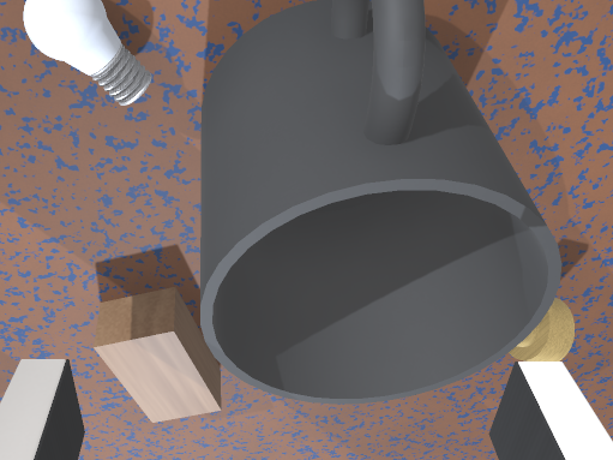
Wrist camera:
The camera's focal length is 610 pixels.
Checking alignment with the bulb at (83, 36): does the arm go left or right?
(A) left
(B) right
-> A
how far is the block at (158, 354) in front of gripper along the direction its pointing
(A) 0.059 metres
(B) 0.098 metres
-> B
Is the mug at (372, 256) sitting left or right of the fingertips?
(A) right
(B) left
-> A
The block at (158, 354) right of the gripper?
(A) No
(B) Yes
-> A
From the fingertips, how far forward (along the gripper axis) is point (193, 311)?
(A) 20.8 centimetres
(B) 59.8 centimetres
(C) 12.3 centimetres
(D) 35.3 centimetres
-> C
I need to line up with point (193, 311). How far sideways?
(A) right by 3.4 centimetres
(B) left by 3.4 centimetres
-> B
